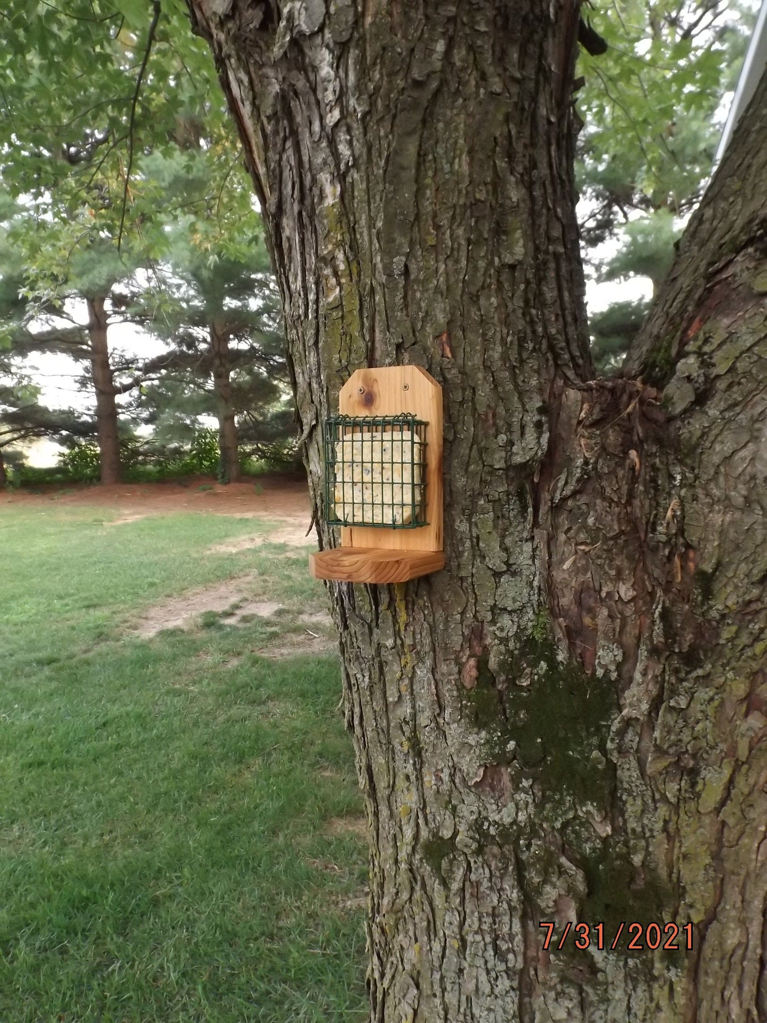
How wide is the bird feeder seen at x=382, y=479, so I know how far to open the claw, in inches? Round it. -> 6 inches
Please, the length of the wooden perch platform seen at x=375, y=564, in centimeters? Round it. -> 16 centimeters
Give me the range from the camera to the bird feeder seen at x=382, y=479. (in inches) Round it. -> 40 inches
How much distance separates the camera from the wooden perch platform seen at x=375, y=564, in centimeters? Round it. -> 95 centimeters
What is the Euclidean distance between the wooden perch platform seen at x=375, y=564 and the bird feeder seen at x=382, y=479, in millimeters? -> 118 millimeters
